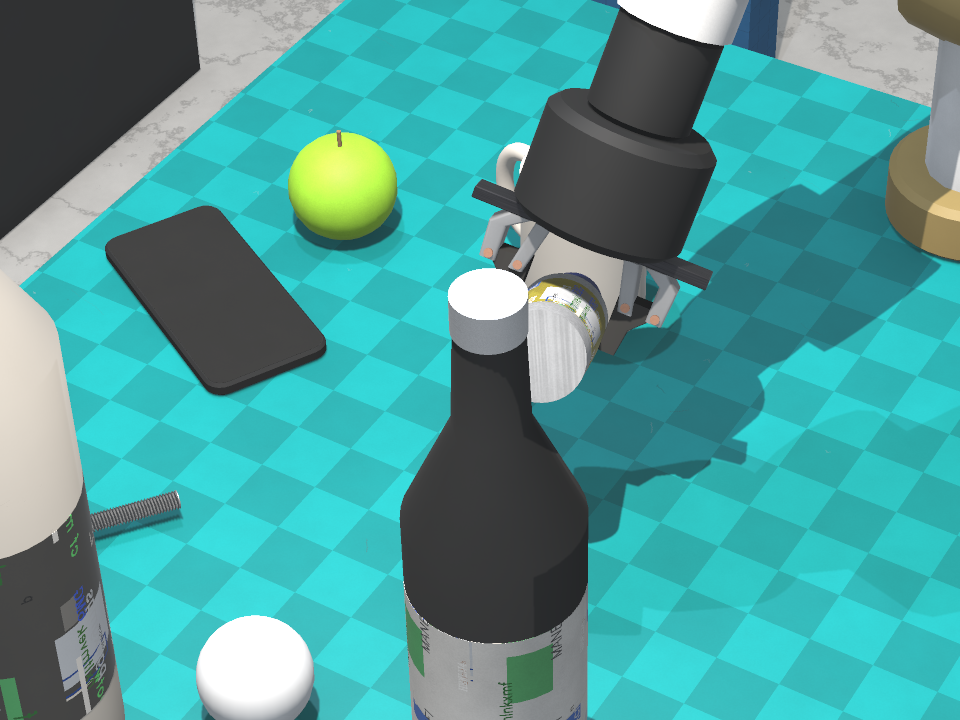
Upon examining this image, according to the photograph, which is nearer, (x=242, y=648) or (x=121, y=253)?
(x=242, y=648)

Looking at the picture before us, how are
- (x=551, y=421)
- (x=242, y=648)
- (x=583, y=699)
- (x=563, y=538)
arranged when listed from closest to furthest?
(x=563, y=538), (x=583, y=699), (x=242, y=648), (x=551, y=421)

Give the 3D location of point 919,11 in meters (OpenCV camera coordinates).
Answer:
(0.235, -0.186, 1.358)

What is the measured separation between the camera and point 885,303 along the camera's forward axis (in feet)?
4.591

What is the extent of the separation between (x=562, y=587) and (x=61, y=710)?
0.253 m

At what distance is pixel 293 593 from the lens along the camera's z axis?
1247mm

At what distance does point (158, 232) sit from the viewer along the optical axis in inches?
57.01

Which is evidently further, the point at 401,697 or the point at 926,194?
the point at 926,194

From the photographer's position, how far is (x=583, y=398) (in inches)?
53.05

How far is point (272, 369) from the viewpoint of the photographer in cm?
136.1

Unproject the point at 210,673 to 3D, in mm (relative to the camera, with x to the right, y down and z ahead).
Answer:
(-122, 142, 1152)

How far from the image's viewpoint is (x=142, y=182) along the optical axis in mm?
1497

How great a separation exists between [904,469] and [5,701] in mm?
475

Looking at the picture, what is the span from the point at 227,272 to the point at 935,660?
45.8 centimetres

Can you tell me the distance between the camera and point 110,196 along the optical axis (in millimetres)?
2971

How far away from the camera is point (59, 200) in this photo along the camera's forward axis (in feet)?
9.737

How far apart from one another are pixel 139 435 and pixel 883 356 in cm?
39.9
